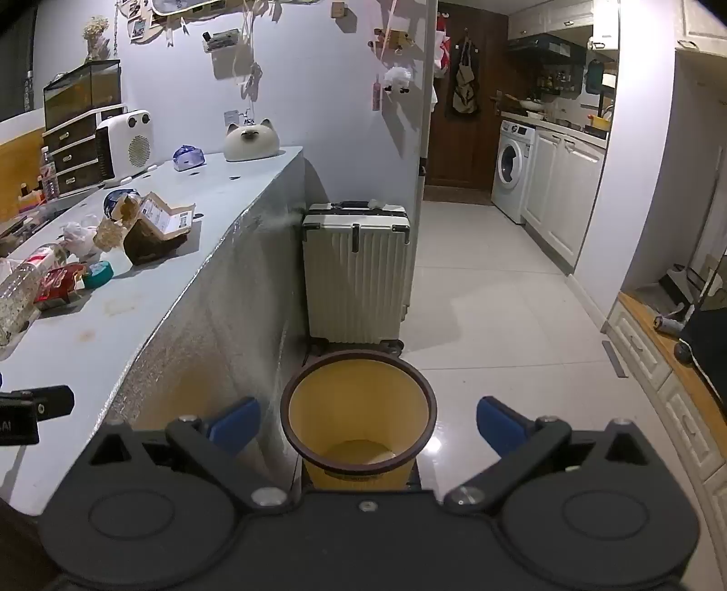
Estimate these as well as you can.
(1) Camera distance of the tiled floor near x=500, y=309 (cm)?
Solution: 159.8
(2) What's the depth of the white suitcase near x=357, y=273 in this frame (cm)?
Solution: 110.8
(3) Would the spot at pixel x=442, y=307 be farther from the viewpoint than the spot at pixel x=372, y=28? Return a boolean.
Solution: true
(4) Need depth of the spot at pixel x=415, y=142 from the camera. Measure in cm.
Solution: 105.3
(5) In three-dimensional space, how far apart are the tiled floor near x=500, y=309 and the spot at pixel x=416, y=452 (cm)?
Solution: 130.4
(6) Looking at this photo, what's the depth of the spot at pixel x=605, y=172 (cm)?
Solution: 135.9
(7) If I drew a straight line from the spot at pixel x=372, y=28 to the white suitcase near x=357, y=273, how long would it be (cm)?
Solution: 84.9
(8) Work out how far the spot at pixel x=217, y=77 is from the camera's viewpoint. Measure in cm.
Solution: 87.3
